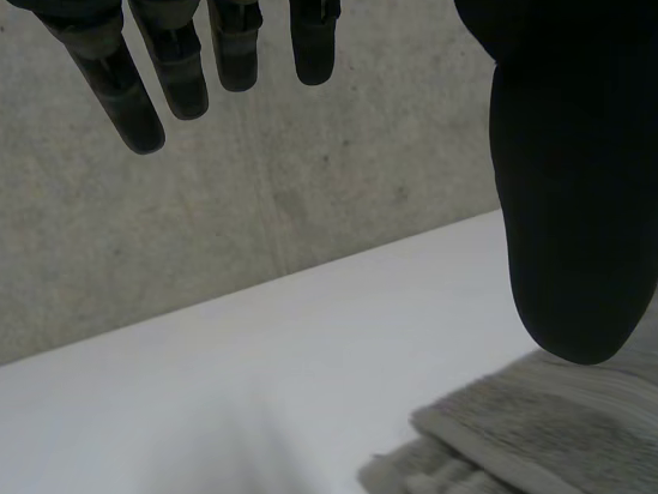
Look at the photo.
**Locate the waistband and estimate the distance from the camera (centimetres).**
I don't see the waistband anywhere in the frame.

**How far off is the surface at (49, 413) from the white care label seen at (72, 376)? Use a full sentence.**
I can't answer that: there isn't a white care label in the photo.

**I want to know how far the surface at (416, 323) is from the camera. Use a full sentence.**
Seen from the camera, the surface at (416, 323) lies at a depth of 45.9 centimetres.

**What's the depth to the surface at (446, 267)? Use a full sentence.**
Seen from the camera, the surface at (446, 267) lies at a depth of 59.1 centimetres.

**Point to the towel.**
(595, 435)

